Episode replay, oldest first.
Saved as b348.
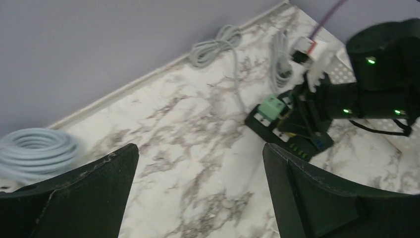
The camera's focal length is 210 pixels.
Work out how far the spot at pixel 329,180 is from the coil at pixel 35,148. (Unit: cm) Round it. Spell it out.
Forty-one centimetres.
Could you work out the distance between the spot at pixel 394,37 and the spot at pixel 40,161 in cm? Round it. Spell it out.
Forty-nine centimetres.
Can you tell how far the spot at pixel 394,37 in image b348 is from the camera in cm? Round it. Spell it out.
Twenty-three centimetres.
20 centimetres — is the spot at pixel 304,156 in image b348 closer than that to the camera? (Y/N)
N.
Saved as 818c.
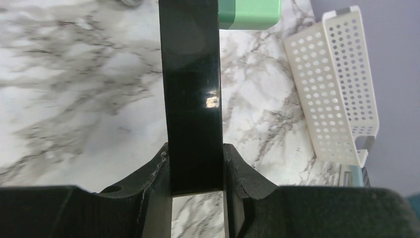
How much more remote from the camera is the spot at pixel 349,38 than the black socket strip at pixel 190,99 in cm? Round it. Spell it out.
Thirty-eight centimetres.
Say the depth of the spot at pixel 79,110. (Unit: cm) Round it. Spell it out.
Nineteen centimetres.
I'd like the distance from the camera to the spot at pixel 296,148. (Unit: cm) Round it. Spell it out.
Forty-two centimetres.
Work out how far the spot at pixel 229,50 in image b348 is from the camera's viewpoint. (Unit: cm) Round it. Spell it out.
Fifty-eight centimetres.
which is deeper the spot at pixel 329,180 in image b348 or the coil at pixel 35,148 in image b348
The coil at pixel 35,148 in image b348.
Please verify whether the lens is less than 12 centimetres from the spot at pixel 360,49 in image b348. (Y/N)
N.
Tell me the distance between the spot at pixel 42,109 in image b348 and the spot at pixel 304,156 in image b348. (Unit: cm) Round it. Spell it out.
Fifty centimetres.
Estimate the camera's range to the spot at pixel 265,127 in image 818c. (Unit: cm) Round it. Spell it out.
Thirty-six centimetres.
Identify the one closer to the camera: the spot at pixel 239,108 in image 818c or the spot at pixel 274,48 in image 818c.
The spot at pixel 239,108 in image 818c.
